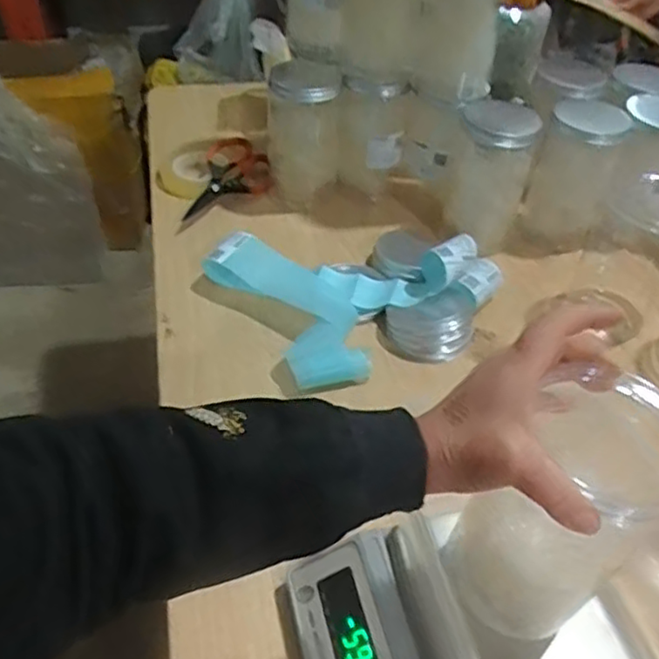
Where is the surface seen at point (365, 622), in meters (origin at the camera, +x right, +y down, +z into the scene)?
(0.028, 0.227, 0.522)

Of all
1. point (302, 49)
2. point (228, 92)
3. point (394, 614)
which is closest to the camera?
point (394, 614)

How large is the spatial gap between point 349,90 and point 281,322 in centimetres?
31.3

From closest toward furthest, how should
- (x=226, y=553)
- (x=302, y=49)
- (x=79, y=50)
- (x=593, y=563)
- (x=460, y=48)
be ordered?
(x=226, y=553), (x=593, y=563), (x=460, y=48), (x=302, y=49), (x=79, y=50)

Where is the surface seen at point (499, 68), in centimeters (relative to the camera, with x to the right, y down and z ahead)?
(27.1, -41.7, 107.6)

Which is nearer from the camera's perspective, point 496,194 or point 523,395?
point 523,395

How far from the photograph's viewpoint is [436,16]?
0.794 metres

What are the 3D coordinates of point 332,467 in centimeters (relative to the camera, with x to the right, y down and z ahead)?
(0.2, 7.2, 34.9)

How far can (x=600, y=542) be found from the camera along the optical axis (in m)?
0.392

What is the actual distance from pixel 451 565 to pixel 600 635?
13.8cm

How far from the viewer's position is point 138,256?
7.055 feet

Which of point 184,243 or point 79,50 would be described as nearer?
point 184,243

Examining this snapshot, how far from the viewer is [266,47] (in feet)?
3.503

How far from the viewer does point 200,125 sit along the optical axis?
111.3cm

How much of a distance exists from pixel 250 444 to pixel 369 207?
0.711m

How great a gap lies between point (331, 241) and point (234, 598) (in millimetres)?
533

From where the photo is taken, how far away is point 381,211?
1.013m

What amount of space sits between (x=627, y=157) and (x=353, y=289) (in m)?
0.379

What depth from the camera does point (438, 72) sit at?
0.854m

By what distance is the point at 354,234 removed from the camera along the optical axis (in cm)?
95.9

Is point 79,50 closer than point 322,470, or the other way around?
point 322,470

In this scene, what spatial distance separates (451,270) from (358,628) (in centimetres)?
41.5

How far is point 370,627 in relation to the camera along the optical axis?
0.516 m
